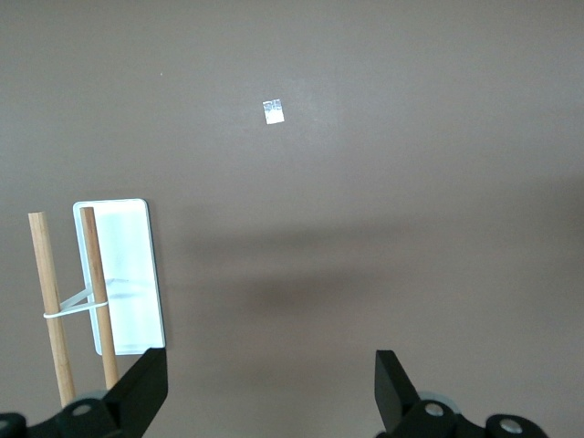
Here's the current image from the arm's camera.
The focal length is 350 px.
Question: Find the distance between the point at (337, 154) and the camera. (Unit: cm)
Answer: 49.6

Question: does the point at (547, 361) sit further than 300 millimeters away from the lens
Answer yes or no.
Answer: Yes.

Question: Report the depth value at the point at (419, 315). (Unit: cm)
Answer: 53.4

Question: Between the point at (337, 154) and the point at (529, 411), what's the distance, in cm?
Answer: 50.9

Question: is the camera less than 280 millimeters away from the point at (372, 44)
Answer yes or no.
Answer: No.

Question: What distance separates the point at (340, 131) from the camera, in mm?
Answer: 491

